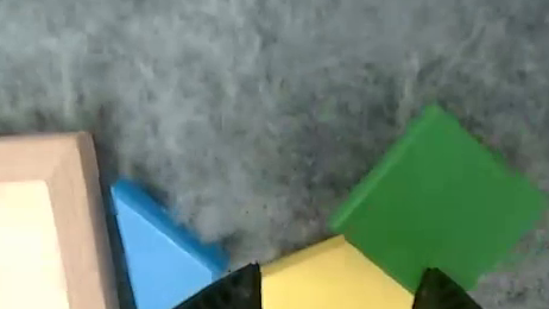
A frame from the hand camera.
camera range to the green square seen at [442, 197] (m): 0.125
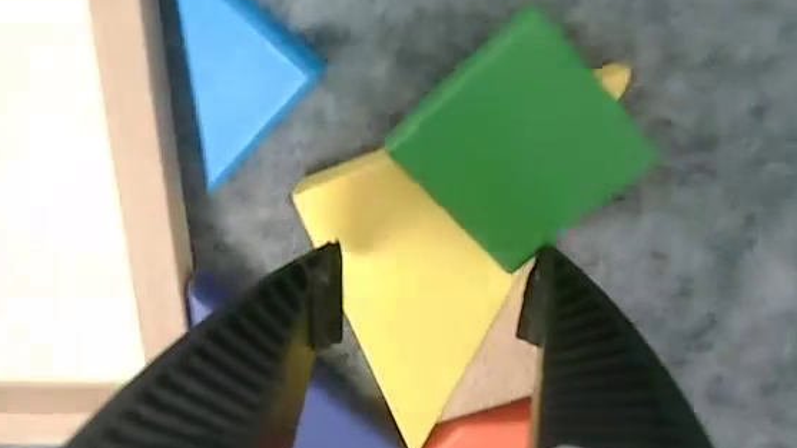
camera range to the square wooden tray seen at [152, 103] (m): 0.120
